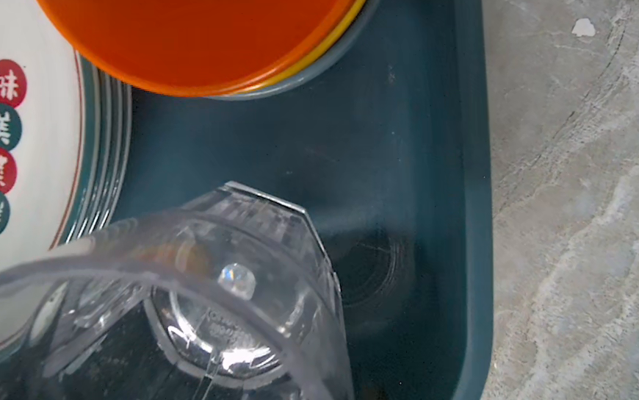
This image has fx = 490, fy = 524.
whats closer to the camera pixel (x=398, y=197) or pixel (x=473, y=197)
pixel (x=473, y=197)
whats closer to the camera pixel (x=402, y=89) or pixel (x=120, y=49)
pixel (x=120, y=49)
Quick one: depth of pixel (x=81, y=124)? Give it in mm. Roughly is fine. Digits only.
182
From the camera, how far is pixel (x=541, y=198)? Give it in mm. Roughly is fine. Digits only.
204
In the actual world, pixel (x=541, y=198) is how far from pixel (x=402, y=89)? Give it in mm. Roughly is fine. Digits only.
72
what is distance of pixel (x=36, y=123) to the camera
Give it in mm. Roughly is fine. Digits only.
199
